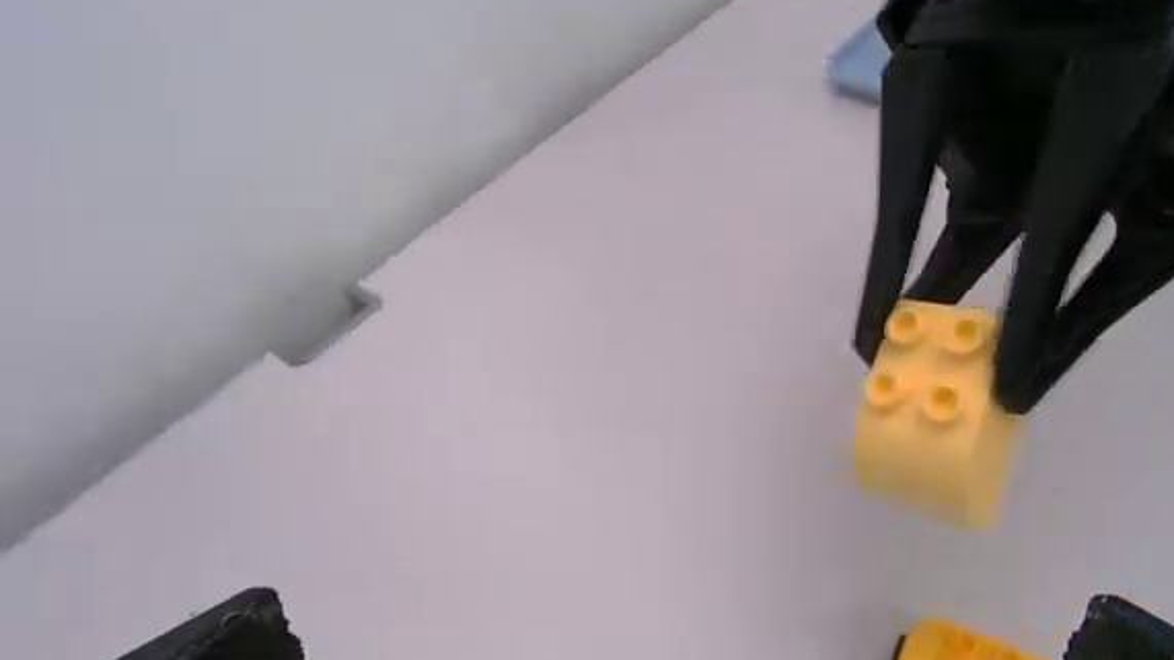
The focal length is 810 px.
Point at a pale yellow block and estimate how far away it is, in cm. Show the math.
Pixel: (934, 447)
Endpoints: (919, 511), (965, 308)
Span in pixels = √((965 - 919)² + (511 - 308)²) = 208 px
True span ≈ 4.7 cm
Distance from the camera = focal length · true span / span in pixels = 810 · 4.7 / 208 = 18.3 cm
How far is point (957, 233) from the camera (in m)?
0.23
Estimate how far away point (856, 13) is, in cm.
65.5
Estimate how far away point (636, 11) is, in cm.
64.2
